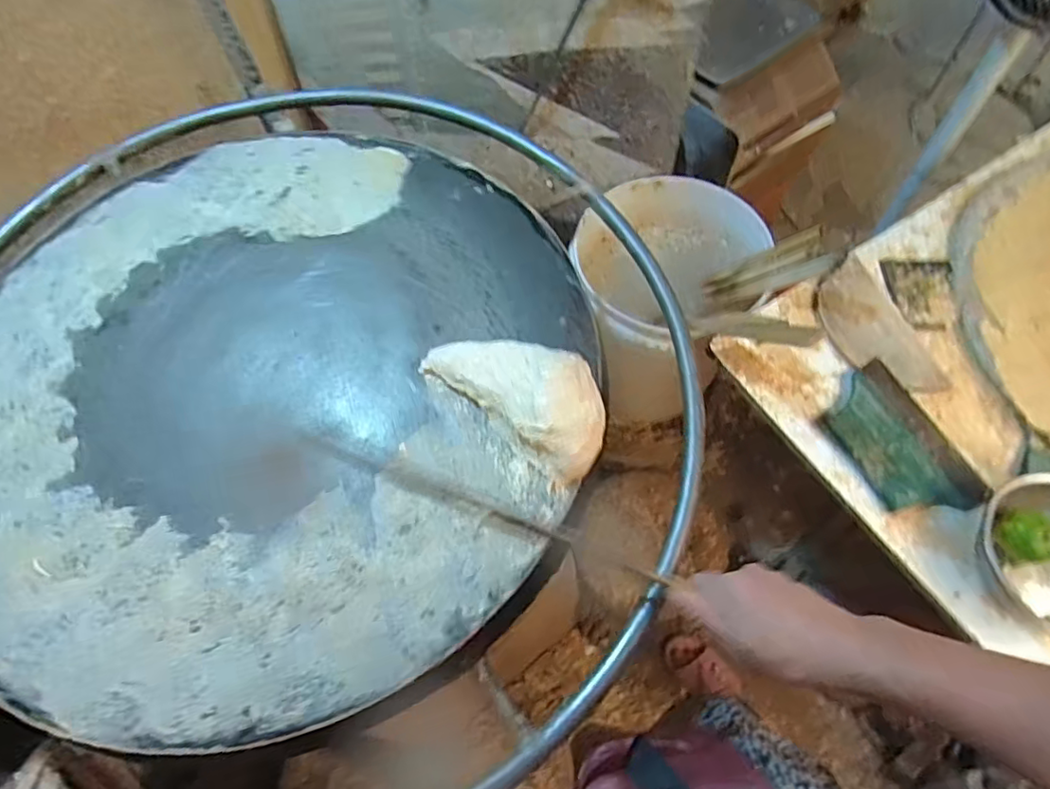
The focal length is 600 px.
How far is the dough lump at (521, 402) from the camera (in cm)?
53.5
